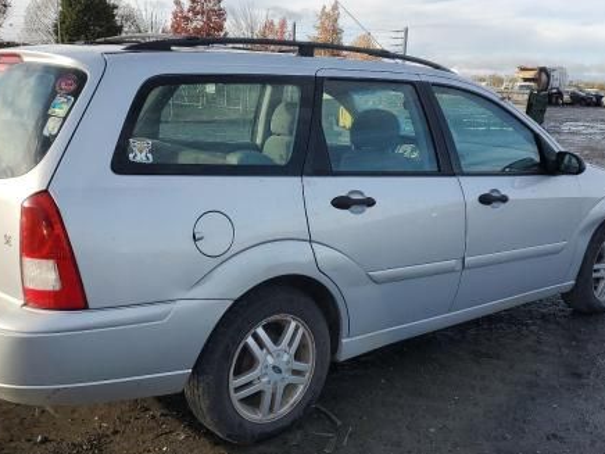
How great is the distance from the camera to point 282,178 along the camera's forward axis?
10.3ft

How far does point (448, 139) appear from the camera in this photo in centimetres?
391

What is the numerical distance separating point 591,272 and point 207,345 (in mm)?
3207

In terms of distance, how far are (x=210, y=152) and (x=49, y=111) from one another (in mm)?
675

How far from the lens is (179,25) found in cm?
4503

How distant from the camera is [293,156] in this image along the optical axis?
3225mm

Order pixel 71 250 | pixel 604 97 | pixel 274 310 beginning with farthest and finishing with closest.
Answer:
pixel 604 97, pixel 274 310, pixel 71 250

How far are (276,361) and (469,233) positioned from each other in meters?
1.38

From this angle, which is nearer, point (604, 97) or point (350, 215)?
point (350, 215)

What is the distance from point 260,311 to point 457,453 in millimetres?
1149

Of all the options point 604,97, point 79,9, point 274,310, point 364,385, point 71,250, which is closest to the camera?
point 71,250

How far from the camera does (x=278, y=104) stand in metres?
3.35

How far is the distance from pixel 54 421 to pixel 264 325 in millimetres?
1147

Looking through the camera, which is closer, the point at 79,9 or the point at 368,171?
the point at 368,171

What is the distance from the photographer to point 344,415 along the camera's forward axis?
3.56 metres

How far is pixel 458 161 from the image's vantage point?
3913 mm

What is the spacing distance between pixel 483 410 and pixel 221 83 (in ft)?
7.05

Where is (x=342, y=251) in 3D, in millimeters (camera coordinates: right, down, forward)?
(185, 117, 3291)

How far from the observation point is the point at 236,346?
9.86 ft

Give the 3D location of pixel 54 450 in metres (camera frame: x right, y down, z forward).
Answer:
(-1.10, 0.99, 3.11)

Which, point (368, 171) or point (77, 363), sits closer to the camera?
point (77, 363)

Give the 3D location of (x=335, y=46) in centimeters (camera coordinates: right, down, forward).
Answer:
(17, -95, 367)

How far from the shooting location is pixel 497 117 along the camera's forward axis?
435 centimetres
